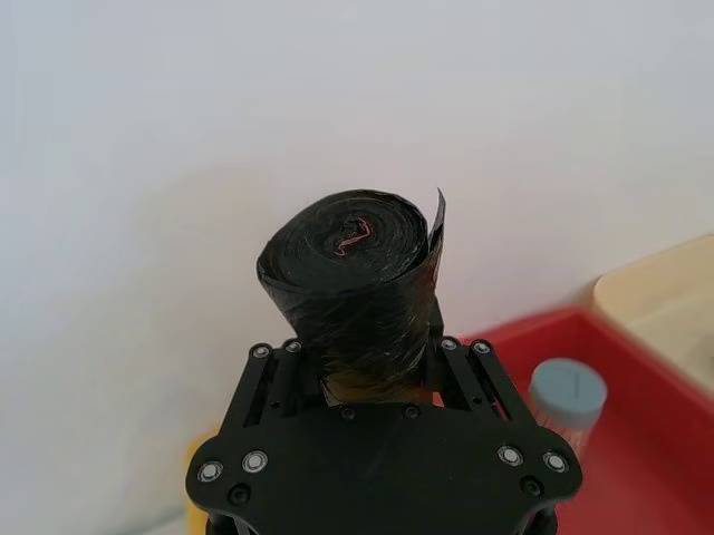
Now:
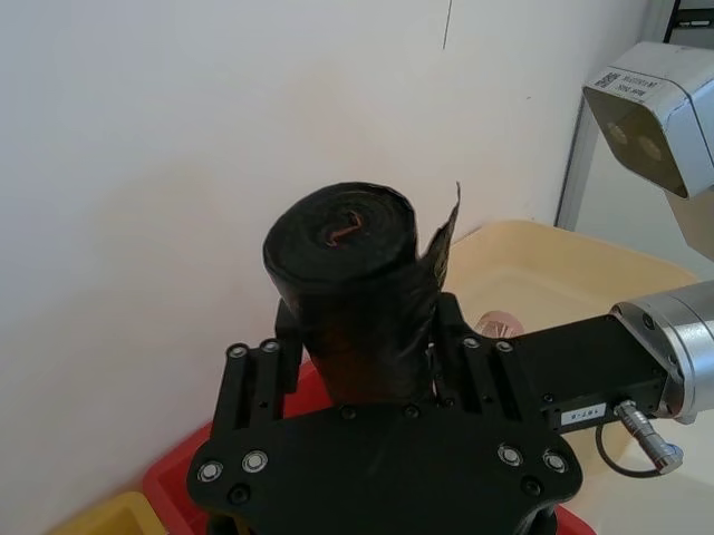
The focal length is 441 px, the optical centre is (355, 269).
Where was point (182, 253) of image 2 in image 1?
[480, 191]
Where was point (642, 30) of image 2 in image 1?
out of view
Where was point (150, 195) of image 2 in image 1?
[471, 137]
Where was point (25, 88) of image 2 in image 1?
[417, 44]
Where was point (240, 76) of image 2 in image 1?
[563, 33]
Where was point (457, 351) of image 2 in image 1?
on the gripper
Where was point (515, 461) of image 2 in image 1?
on the gripper
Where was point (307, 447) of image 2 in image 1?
on the gripper
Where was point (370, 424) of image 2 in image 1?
on the gripper
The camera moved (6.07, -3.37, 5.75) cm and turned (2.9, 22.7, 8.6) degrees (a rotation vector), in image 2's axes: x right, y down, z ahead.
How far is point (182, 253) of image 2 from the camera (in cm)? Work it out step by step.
Match in image 1: (480, 191)
Lens distortion: small
With the camera's turn undone = (480, 191) rotated by (-2.9, -22.7, -8.6) degrees = (291, 212)
Disparity in x = 291 - 182 = 109 px
Pixels from centre = 291 - 355 = -64 px
Depth = (focal length × move right - pixels from centre × move ahead) / disparity = (441 × 6.07 - (-64) × 5.75) / 109 = (2676.87 - (-368)) / 109 = 3044.87 / 109 = 27.9 cm
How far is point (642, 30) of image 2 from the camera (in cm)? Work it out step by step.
Match in image 1: out of view, so can't triangulate
Depth ≈ 81.7 cm
